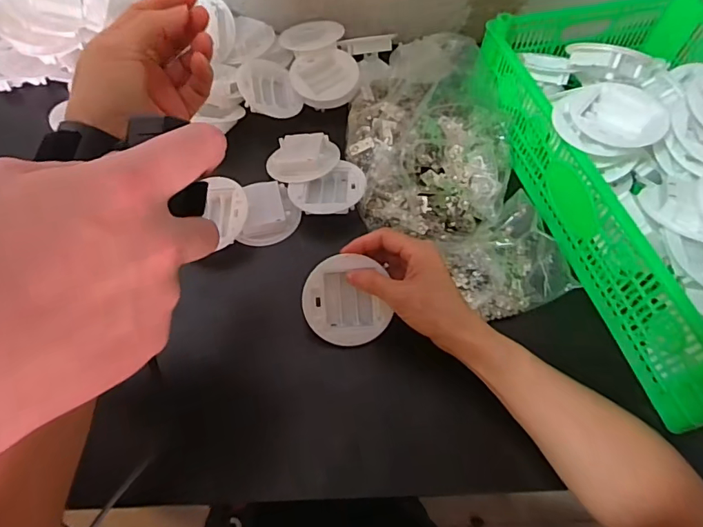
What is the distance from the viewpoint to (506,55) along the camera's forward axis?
1.815ft

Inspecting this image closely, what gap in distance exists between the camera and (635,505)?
35.6 cm

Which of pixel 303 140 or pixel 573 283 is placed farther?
pixel 303 140

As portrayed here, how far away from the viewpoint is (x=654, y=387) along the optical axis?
449 millimetres

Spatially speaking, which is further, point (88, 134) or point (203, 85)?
point (203, 85)

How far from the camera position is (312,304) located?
452mm

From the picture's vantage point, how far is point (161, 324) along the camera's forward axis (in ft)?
0.66

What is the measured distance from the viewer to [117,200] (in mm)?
179

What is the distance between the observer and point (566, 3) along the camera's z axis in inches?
26.13

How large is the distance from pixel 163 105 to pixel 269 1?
392 millimetres

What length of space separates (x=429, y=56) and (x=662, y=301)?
38.8cm

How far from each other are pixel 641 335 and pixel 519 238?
14.4 centimetres

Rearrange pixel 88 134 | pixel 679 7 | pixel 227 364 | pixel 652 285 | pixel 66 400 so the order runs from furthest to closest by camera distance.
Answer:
pixel 679 7 > pixel 227 364 > pixel 652 285 > pixel 88 134 > pixel 66 400

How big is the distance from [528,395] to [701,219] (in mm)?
218

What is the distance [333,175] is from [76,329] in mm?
411

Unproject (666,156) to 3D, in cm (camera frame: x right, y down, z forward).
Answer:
(30.8, -10.5, 47.7)

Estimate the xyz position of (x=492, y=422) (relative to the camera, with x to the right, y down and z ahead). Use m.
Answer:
(0.130, 0.147, 0.443)

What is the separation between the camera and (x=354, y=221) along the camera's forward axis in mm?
547

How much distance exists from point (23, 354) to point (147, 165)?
0.09 meters

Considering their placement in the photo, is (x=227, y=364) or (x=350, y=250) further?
(x=227, y=364)

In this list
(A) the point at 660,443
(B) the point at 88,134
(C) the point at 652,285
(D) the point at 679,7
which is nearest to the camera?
(B) the point at 88,134

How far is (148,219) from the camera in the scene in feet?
0.62

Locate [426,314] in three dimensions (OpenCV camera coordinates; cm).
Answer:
(6.4, 4.4, 41.1)
